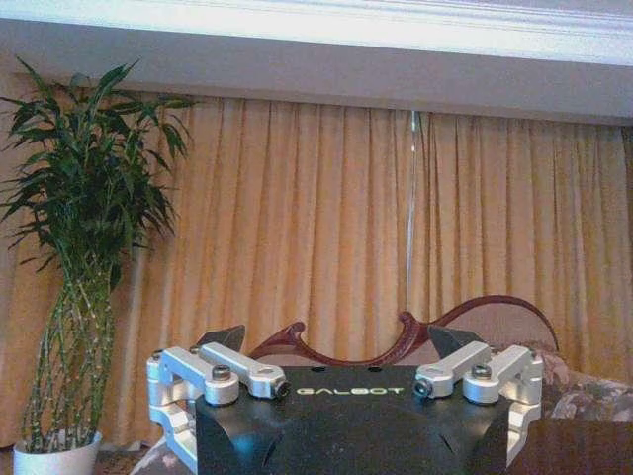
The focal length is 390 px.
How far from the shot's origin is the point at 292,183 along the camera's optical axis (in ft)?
8.528

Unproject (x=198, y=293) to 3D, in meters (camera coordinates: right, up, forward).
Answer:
(-0.767, -0.324, 2.484)

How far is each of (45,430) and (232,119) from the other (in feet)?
6.652

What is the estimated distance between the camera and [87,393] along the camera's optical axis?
182.5 centimetres

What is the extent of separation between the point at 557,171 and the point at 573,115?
38.4cm

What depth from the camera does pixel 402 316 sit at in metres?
2.028

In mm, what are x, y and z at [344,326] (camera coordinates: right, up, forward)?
(169, -538, 2515)

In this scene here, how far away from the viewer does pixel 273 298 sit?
8.129ft

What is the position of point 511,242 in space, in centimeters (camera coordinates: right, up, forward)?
(132.3, -0.2, 265.3)

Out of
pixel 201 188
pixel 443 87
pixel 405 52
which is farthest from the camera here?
pixel 201 188

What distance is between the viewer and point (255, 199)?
2.578 metres

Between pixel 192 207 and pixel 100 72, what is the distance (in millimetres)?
944

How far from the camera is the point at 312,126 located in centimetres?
266.3

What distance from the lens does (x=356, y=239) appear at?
257.4 cm

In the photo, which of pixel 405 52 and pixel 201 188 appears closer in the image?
pixel 405 52

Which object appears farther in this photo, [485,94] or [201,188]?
[201,188]

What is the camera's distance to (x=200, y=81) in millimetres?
2341

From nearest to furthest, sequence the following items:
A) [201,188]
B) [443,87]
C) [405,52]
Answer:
[405,52] < [443,87] < [201,188]

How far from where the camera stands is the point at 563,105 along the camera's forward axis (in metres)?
2.387

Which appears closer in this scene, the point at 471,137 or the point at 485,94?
the point at 485,94

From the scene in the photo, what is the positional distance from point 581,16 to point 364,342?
6.960ft

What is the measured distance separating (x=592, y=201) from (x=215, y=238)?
2624 millimetres

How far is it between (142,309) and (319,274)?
3.727ft
